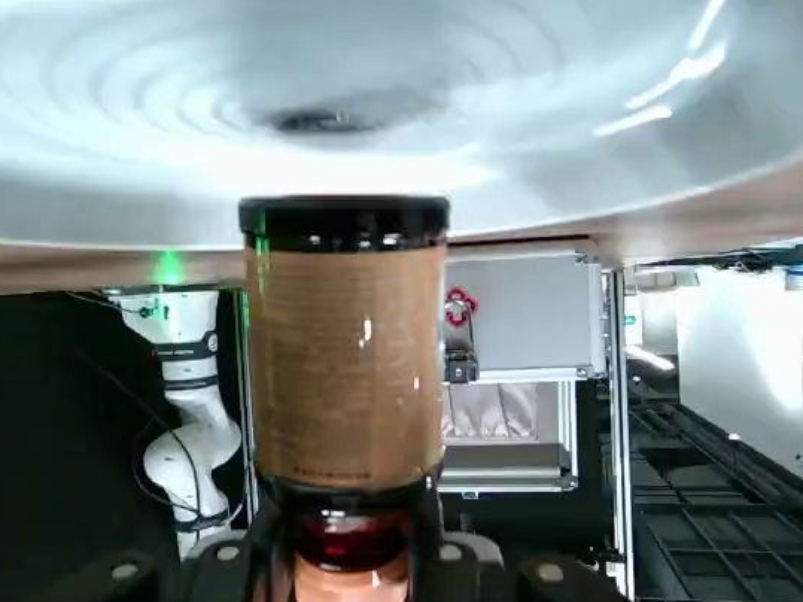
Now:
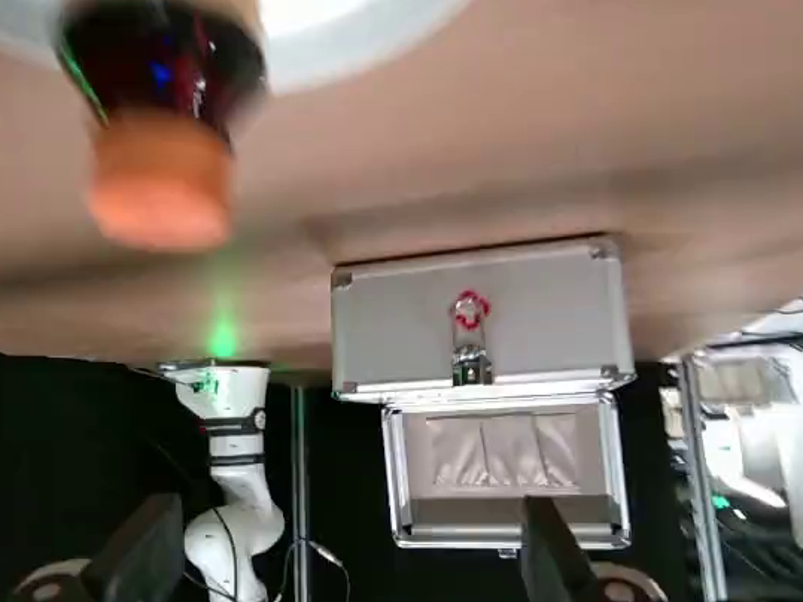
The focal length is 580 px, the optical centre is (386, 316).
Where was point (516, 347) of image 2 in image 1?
[499, 345]
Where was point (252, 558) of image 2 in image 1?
[212, 472]
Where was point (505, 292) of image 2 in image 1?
[491, 290]
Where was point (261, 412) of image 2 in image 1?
[213, 335]
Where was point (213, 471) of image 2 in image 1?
[168, 394]
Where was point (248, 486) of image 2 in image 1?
[203, 407]
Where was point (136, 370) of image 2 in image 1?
[76, 295]
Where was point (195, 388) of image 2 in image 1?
[144, 314]
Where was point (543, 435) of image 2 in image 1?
[505, 393]
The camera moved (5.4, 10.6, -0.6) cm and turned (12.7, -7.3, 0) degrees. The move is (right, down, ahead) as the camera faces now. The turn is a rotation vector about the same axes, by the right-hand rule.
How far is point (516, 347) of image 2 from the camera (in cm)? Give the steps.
Match in image 1: (499, 345)
Lens distortion: small
Corrected for the turn = (499, 345) rotated by (-12.7, 7.3, 0) degrees = (584, 481)
Shift in y = 481 - 347 = 134 px
Pixels from centre = 481 - 316 = 165 px
Depth = (focal length * move down - pixels from centre * move ahead) / shift = (580 * 10.6 - 165 * (-0.6)) / 134 = (6148 - (-99)) / 134 = 6247 / 134 = 46.6 cm
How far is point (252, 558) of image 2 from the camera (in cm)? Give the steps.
Match in image 1: (212, 472)
Lens distortion: small
Corrected for the turn = (212, 472) rotated by (-12.7, 7.3, 0) degrees = (279, 614)
Shift in y = 614 - 558 = 56 px
Pixels from centre = 614 - 316 = 298 px
Depth = (focal length * move down - pixels from centre * move ahead) / shift = (580 * 10.6 - 298 * (-0.6)) / 56 = (6148 - (-178.8)) / 56 = 6326.8 / 56 = 113.0 cm
